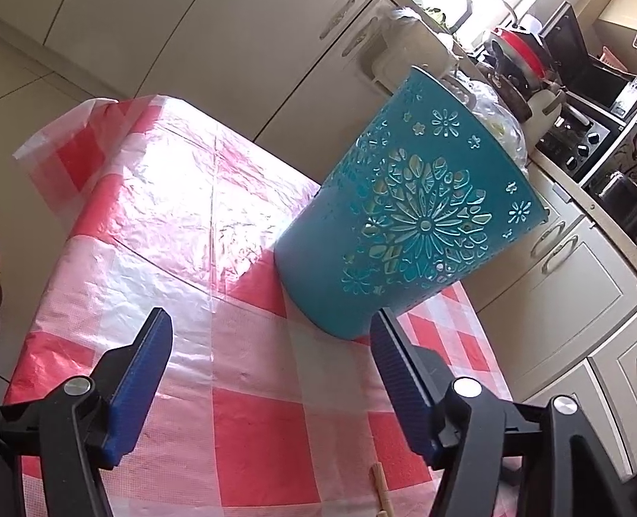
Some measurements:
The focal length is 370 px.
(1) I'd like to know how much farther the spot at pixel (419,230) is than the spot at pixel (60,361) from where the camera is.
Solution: 8.8 cm
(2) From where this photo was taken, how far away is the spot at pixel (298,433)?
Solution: 17.4 cm
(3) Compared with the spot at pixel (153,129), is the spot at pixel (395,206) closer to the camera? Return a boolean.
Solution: true
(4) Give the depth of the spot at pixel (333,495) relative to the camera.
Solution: 16.1 cm
